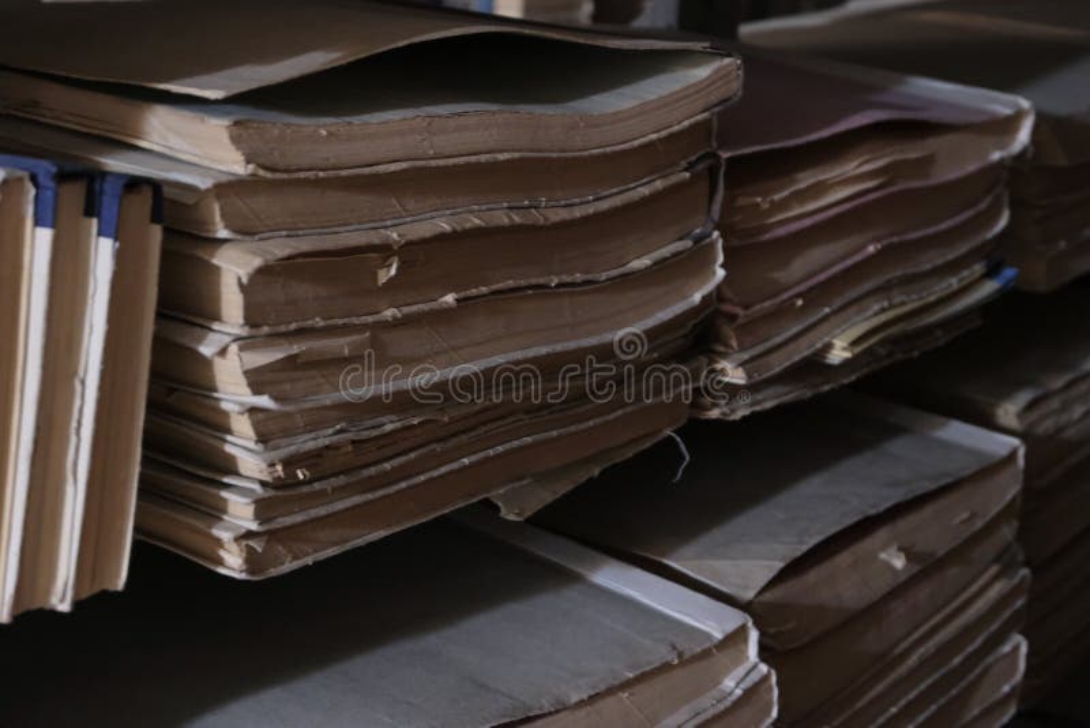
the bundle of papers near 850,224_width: 0.9 feet.
